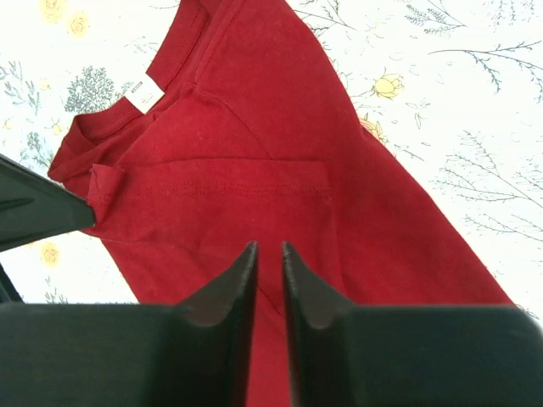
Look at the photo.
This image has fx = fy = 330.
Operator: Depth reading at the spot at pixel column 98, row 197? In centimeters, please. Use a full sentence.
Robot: The depth at the spot at pixel column 98, row 197 is 20.9 cm.
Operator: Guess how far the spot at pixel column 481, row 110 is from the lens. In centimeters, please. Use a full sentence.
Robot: The spot at pixel column 481, row 110 has a depth from the camera of 20.6 cm.
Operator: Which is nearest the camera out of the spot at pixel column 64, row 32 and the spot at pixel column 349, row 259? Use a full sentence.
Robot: Looking at the spot at pixel column 64, row 32 and the spot at pixel column 349, row 259, what sits nearer the lens is the spot at pixel column 349, row 259.
